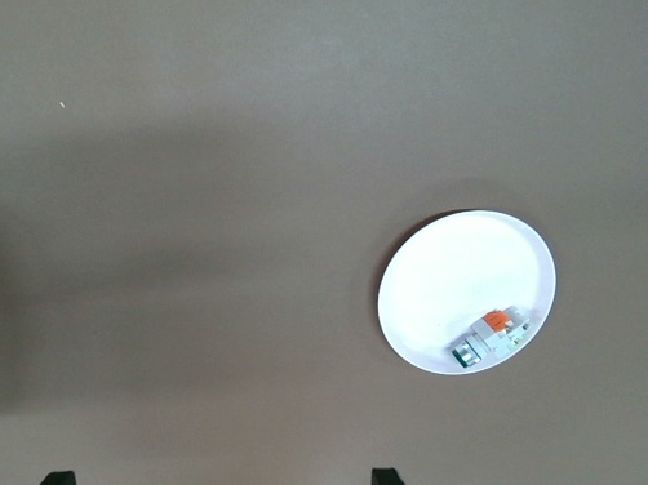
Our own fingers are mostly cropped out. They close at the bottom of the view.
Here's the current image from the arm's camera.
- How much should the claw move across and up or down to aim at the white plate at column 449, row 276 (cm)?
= 21.9 to the right, 3.9 up
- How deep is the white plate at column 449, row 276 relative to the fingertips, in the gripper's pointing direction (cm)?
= 37.1
